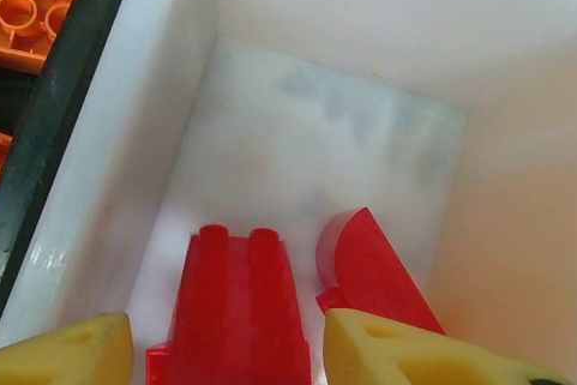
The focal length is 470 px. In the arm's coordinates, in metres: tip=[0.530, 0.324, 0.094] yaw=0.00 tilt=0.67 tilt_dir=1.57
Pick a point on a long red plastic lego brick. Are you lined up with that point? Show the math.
Long red plastic lego brick: pixel (238, 287)
Where the gripper would land if lowered vertically: (228, 326)
Error right in the picture ≈ 0.002 m
Error up in the picture ≈ 0.008 m
Picture right, in the arm's axes = (cos(yaw), sin(yaw)) = (cos(0.00), sin(0.00)) = (1.000, 0.000)
Picture up, in the arm's axes = (-sin(yaw), cos(yaw)) = (0.000, 1.000)
Move = error right * picture right + error up * picture up = 0.002 * (1.000, 0.000) + 0.008 * (0.000, 1.000) = (0.002, 0.008) m
Target = tip + move = (0.530, 0.324) + (0.002, 0.008) = (0.532, 0.332) m
Distance to move = sqrt(0.002^2 + 0.008^2) = 0.008 m
Lined up (within 0.02 m)? 0.008 < 0.02, so yes
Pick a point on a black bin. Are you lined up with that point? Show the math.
Black bin: pixel (74, 106)
Where the gripper would land if lowered vertically: (228, 326)
Error right in the picture ≈ -0.031 m
Error up in the picture ≈ 0.045 m
Picture right, in the arm's axes = (cos(yaw), sin(yaw)) = (cos(0.00), sin(0.00)) = (1.000, 0.000)
Picture up, in the arm's axes = (-sin(yaw), cos(yaw)) = (0.000, 1.000)
Move = error right * picture right + error up * picture up = -0.031 * (1.000, 0.000) + 0.045 * (0.000, 1.000) = (-0.031, 0.045) m
Target = tip + move = (0.530, 0.324) + (-0.031, 0.045) = (0.499, 0.369) m
Distance to move = sqrt((-0.031)^2 + 0.045^2) = 0.055 m
Lined up (within 0.02 m)? 0.055 >= 0.02, so no
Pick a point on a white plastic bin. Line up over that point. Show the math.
White plastic bin: pixel (341, 12)
Where the gripper would land if lowered vertically: (228, 326)
Error right in the picture ≈ 0.036 m
Error up in the picture ≈ 0.087 m
Picture right, in the arm's axes = (cos(yaw), sin(yaw)) = (cos(0.00), sin(0.00)) = (1.000, 0.000)
Picture up, in the arm's axes = (-sin(yaw), cos(yaw)) = (0.000, 1.000)
Move = error right * picture right + error up * picture up = 0.036 * (1.000, 0.000) + 0.087 * (0.000, 1.000) = (0.036, 0.087) m
Target = tip + move = (0.530, 0.324) + (0.036, 0.087) = (0.566, 0.411) m
Distance to move = sqrt(0.036^2 + 0.087^2) = 0.094 m
Already lined up (within 0.02 m)? 0.094 >= 0.02, so no
